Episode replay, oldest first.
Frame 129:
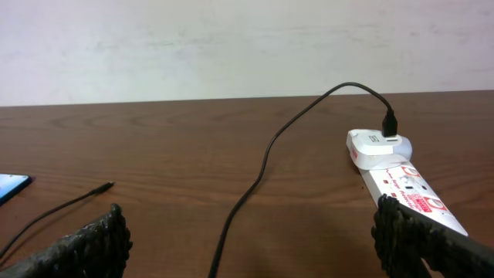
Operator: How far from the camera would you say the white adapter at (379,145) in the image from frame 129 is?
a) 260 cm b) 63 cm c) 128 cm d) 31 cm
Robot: d)
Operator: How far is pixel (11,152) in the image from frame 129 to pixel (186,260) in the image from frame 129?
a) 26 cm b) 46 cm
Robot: b)
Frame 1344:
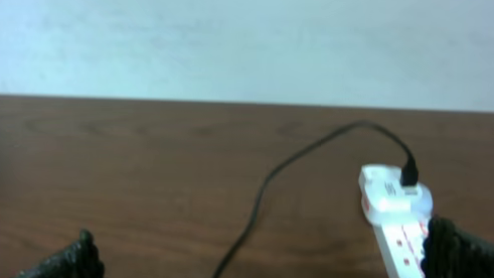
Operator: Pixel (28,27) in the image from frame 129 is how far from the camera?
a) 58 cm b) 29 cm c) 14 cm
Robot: a)
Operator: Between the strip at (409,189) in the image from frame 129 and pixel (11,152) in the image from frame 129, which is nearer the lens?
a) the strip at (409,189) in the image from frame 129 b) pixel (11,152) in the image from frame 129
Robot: a)
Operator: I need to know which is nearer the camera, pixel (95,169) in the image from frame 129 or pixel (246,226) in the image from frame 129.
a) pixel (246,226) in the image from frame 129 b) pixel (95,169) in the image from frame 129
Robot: a)
